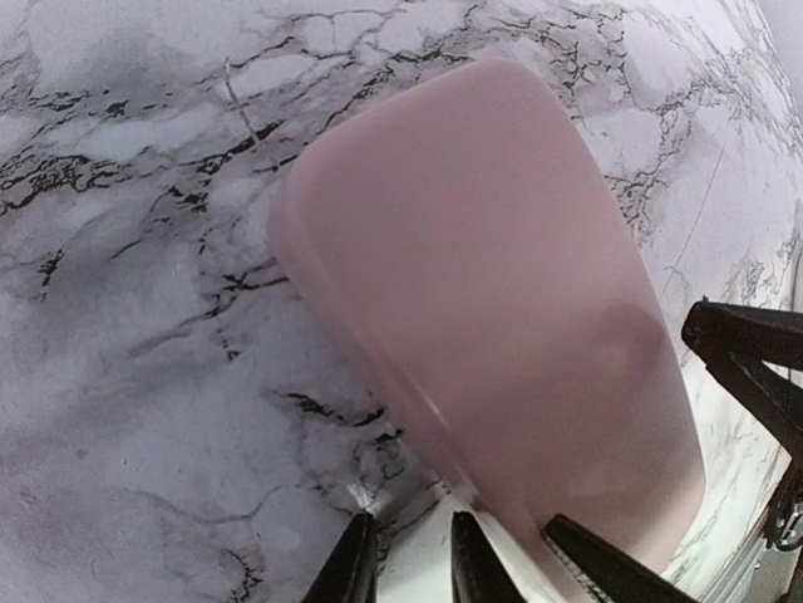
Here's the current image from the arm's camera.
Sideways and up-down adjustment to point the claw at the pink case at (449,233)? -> Right by 0.6 cm; up by 7.0 cm.
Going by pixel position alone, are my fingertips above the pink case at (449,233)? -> No.
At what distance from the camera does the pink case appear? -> 6.8 cm.
